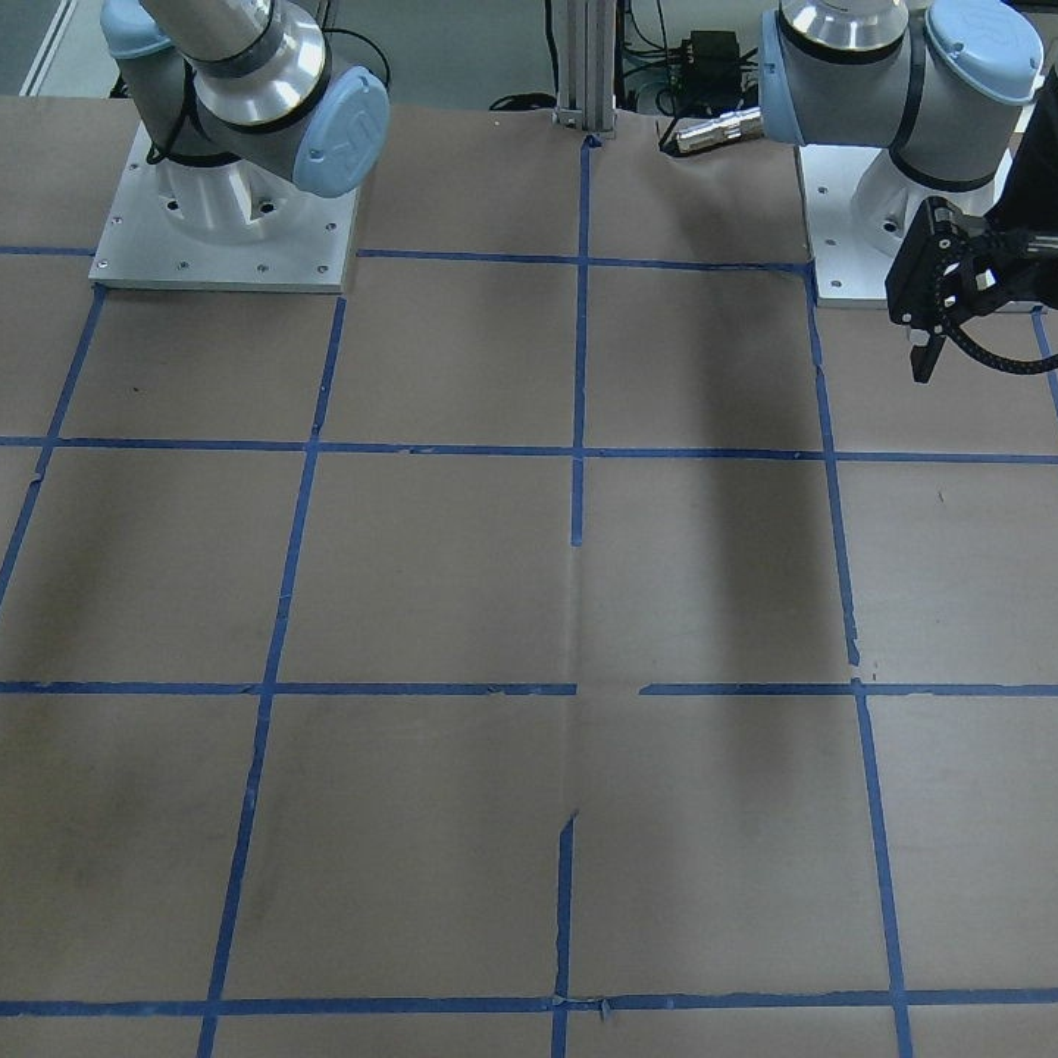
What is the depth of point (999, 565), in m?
0.932
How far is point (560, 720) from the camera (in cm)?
83.8
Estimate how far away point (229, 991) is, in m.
0.728
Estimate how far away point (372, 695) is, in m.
0.841
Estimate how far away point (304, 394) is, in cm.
99.1
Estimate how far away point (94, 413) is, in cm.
96.7
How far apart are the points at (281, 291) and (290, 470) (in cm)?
22.0
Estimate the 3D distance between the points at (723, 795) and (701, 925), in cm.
9.9
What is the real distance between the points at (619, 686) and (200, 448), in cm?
45.3
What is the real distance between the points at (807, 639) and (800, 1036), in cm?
31.0
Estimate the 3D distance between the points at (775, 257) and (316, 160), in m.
0.477
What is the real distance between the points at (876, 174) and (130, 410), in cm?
78.6
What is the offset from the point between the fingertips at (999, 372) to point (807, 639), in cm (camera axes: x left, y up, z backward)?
5.8, -17.9, -32.3
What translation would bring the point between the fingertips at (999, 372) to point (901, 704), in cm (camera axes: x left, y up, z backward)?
-1.8, -23.1, -30.2
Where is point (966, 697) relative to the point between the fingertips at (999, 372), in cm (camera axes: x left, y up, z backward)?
-7.4, -22.6, -30.6
